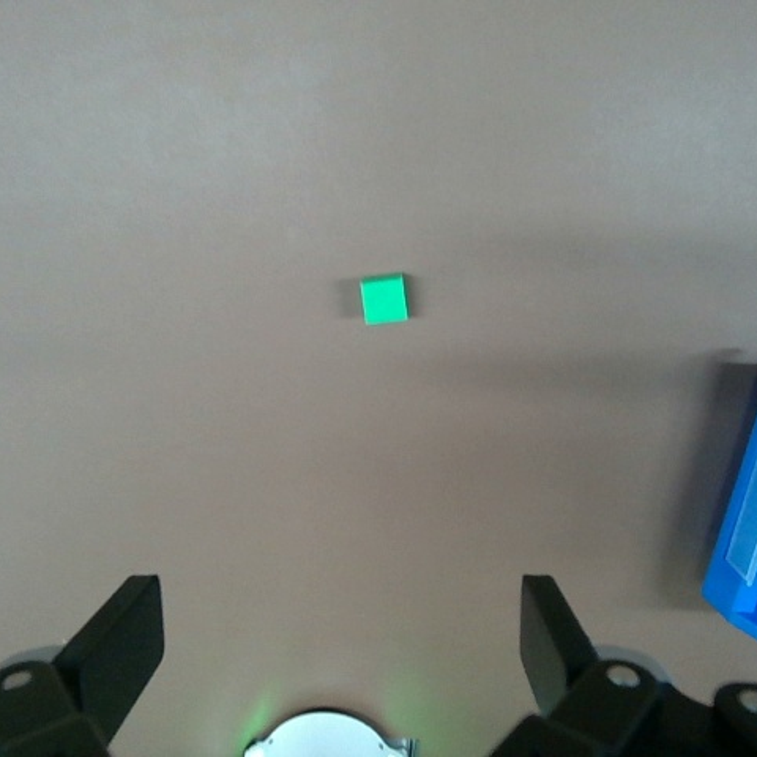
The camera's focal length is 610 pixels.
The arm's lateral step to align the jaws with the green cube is 0.013m right.
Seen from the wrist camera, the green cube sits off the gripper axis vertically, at 0.096m up.
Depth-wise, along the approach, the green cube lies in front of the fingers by 0.339m.
